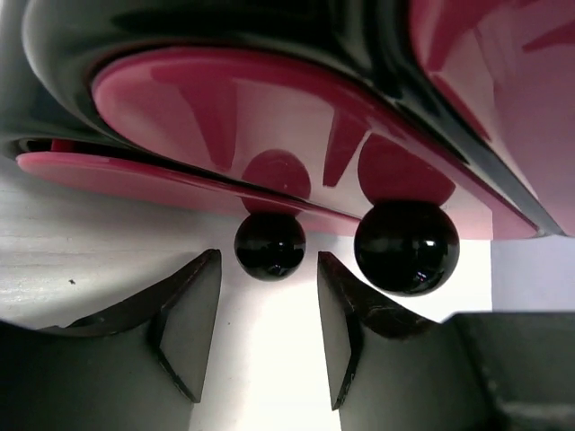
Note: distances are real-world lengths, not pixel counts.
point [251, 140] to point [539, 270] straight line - 23.4 in
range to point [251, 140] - 2.7 in
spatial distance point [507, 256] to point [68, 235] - 23.5 in
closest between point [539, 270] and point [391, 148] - point [391, 148]
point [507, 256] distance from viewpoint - 21.3 in
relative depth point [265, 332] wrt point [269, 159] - 4.4 in
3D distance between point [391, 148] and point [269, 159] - 1.1 in
